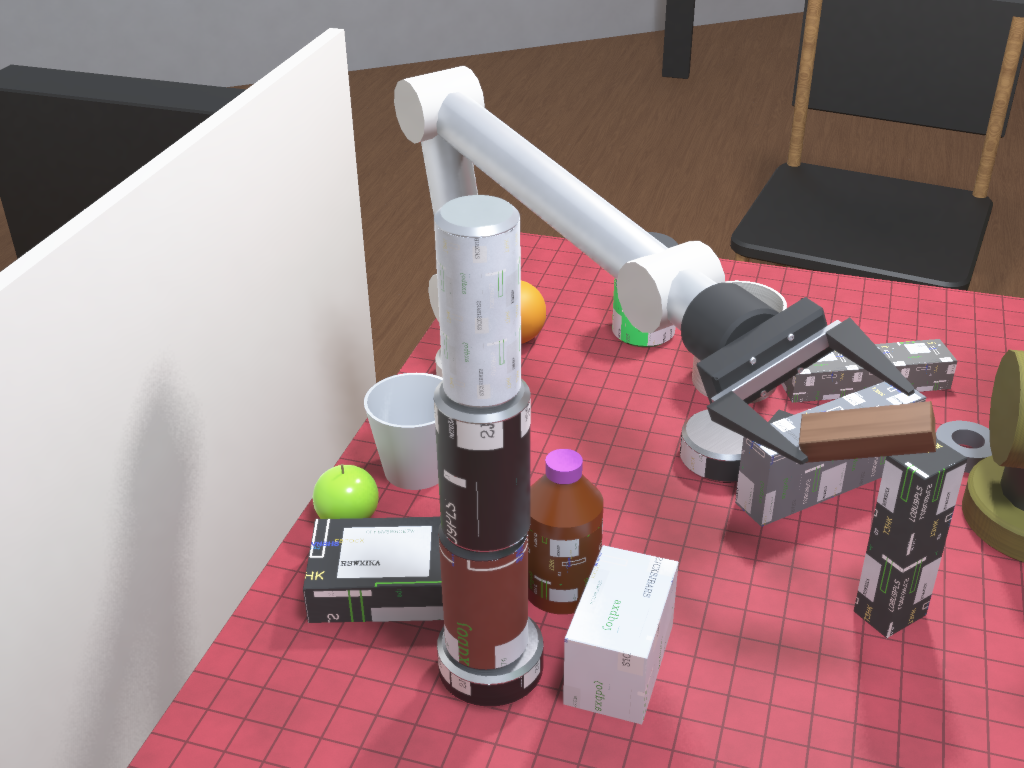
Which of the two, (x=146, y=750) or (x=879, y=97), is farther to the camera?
(x=879, y=97)

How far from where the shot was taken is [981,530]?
108.0 cm

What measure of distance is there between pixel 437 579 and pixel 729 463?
1.055 ft

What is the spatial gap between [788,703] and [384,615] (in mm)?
339

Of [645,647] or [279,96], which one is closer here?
[645,647]

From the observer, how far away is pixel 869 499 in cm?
113.7

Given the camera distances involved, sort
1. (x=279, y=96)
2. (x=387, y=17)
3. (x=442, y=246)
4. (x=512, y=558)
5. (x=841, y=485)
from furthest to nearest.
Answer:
(x=387, y=17) > (x=279, y=96) > (x=841, y=485) > (x=512, y=558) > (x=442, y=246)

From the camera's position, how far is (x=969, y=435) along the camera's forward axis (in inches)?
47.19

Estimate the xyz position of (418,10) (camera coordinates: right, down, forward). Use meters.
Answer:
(-0.342, -1.366, 4.332)

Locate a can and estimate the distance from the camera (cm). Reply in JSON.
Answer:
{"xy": [484, 471], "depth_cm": 80.4}

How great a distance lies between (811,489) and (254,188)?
710mm

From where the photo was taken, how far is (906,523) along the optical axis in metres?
0.924

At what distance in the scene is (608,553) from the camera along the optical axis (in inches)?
38.13

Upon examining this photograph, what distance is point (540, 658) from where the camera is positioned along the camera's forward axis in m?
0.937

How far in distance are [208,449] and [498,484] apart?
64.4cm

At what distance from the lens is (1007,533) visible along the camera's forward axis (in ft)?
3.462

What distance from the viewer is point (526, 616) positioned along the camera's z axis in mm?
915

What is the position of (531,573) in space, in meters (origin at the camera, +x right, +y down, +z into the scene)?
(0.017, 0.161, 1.007)
